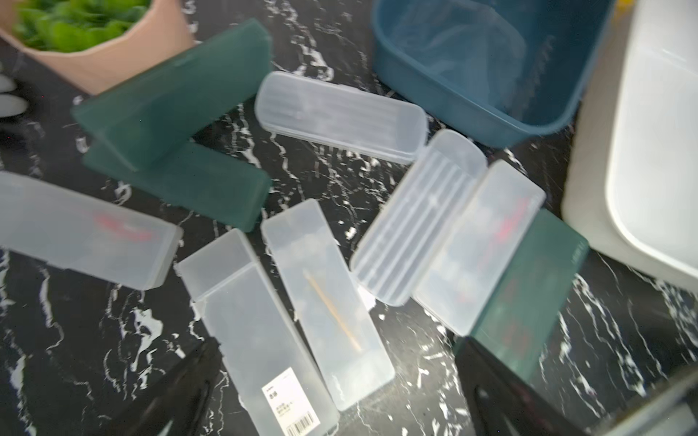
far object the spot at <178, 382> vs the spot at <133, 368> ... spot at <133, 368>
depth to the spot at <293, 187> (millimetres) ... 305
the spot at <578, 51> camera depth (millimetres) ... 300
